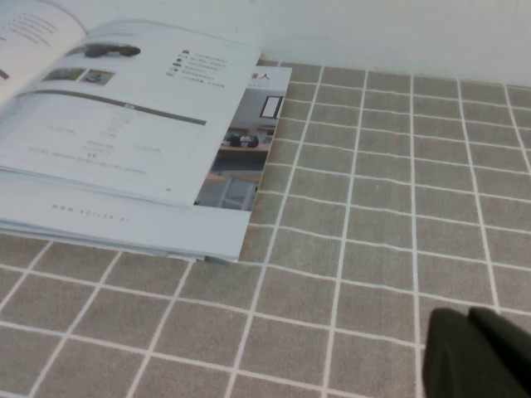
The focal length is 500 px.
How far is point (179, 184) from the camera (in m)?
0.37
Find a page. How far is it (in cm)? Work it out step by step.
Location: (128, 118)
Edge pixels: (34, 85), (225, 130)
Size in the image = √((225 − 34)² + (130 − 85)²) = 196 px
Actual size ≈ 18.4 cm
Distance from the camera = focal length × actual size ÷ size in the image = 500 × 18.4 ÷ 196 = 46.9 cm
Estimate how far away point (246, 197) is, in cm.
36.3
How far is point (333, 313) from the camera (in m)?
0.30
